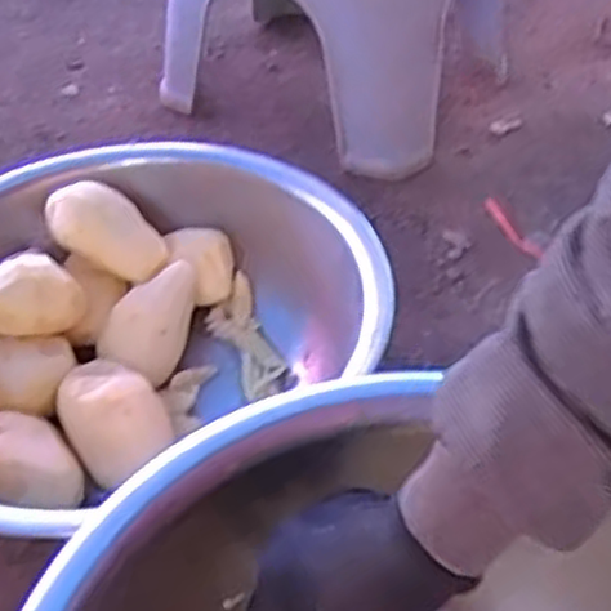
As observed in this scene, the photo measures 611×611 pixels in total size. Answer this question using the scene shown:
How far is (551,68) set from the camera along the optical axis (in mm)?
1110

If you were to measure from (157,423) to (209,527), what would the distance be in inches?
5.98

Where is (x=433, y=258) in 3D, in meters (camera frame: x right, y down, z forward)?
(0.118, -0.044, 0.848)

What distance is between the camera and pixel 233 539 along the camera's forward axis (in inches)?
20.16

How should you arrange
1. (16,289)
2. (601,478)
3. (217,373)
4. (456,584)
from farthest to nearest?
(217,373) > (16,289) > (456,584) > (601,478)

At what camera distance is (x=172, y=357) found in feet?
2.31

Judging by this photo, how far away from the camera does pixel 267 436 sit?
502 millimetres

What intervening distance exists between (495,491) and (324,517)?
10.3 centimetres

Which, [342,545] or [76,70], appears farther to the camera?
[76,70]

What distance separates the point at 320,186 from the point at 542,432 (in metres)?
0.37

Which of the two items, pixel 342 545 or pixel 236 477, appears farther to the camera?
pixel 236 477

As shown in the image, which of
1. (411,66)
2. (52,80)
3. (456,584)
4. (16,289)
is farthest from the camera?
(52,80)

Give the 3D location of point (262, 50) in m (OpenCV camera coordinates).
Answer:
(-0.057, -0.338, 1.185)

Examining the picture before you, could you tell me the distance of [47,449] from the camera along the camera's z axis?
603mm

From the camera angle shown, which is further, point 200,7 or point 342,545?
point 200,7

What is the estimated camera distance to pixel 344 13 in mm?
852

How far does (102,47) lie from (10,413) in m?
0.72

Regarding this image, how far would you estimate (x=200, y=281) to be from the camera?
2.442 ft

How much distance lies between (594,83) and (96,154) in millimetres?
625

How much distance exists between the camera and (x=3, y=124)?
106.9 centimetres

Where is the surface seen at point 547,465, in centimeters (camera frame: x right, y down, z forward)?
(9.9, 6.6, 38.5)

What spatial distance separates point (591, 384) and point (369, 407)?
0.17 meters

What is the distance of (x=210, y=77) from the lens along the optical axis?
1124mm
